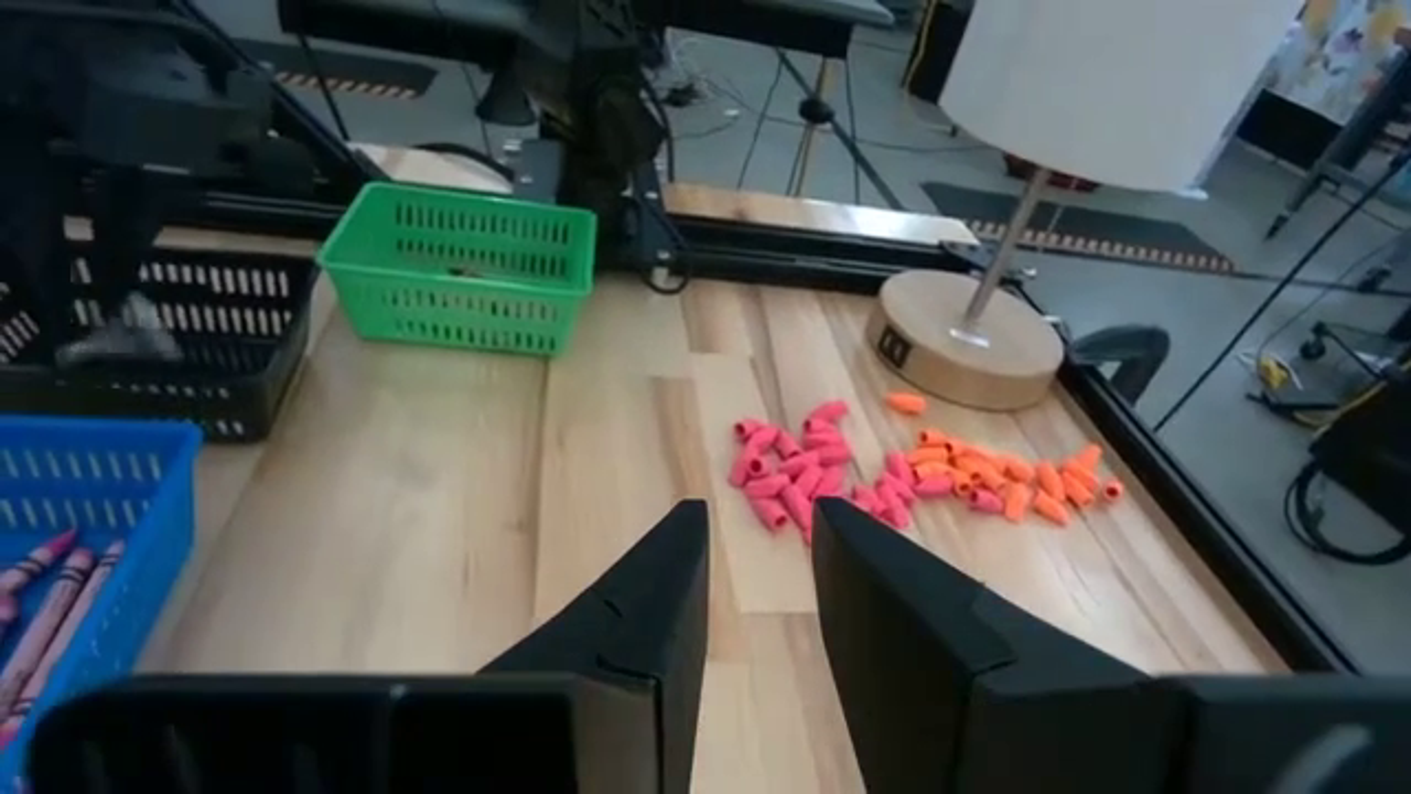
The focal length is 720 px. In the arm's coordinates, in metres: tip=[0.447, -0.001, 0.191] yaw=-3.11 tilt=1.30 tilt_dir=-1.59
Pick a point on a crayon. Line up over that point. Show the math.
Crayon: pixel (40, 620)
Going straight down, the gripper lands: below the picture
Error right in the picture ≈ -0.225 m
Error up in the picture ≈ 0.084 m
Picture right, in the arm's axes = (cos(yaw), sin(yaw)) = (cos(-3.11), sin(-3.11)) = (-1.000, -0.032)
Picture up, in the arm's axes = (-sin(yaw), cos(yaw)) = (0.032, -1.000)
Move = error right · picture right + error up · picture up = -0.225 · (-1.000, -0.032) + 0.084 · (0.032, -1.000) = (0.228, -0.077) m
New position = tip + move = (0.447, -0.001) + (0.228, -0.077) = (0.675, -0.078) m
Distance to move = √(0.228² + (-0.077)²) = 0.241 m
Lined up before moving (within 0.02 m)? 0.241 ≥ 0.02, so no
